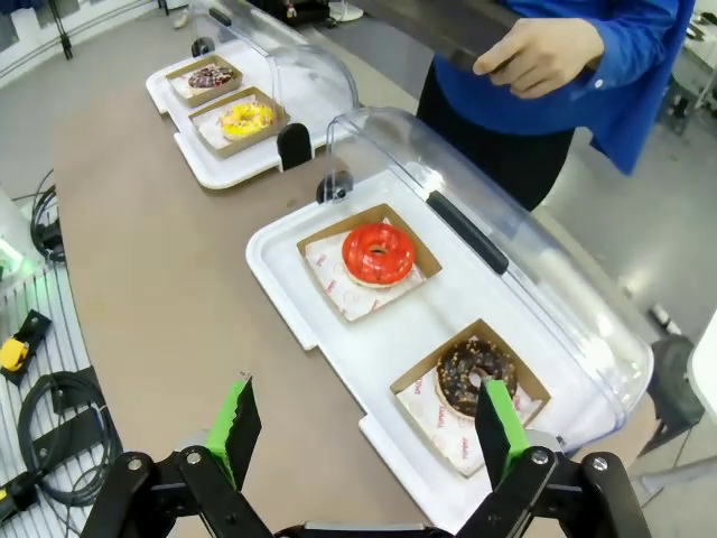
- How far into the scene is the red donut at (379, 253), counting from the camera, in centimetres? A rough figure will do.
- Roughly 50 centimetres.
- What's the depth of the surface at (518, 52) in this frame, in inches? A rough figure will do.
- Approximately 13 inches.
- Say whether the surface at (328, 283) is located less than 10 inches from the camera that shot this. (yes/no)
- No.
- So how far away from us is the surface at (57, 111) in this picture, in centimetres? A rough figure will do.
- About 213 centimetres from the camera.
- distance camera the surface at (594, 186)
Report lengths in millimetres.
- The camera is 1983 millimetres from the surface at (594, 186).
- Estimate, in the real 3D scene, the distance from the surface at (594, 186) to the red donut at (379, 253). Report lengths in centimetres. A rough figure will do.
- I get 203 centimetres.
